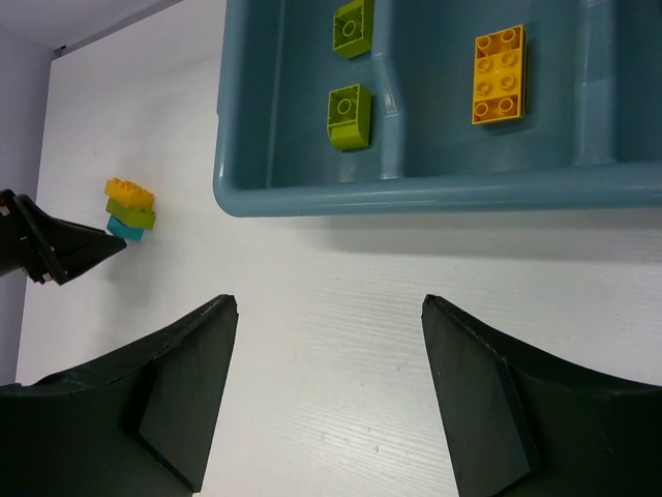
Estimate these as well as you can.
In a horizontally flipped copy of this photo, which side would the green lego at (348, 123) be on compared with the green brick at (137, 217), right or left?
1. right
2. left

2. left

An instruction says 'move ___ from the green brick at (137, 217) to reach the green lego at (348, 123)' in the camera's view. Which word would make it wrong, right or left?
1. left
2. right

1. left

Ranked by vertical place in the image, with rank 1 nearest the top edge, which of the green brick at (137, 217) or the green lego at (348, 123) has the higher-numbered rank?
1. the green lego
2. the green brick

2. the green brick

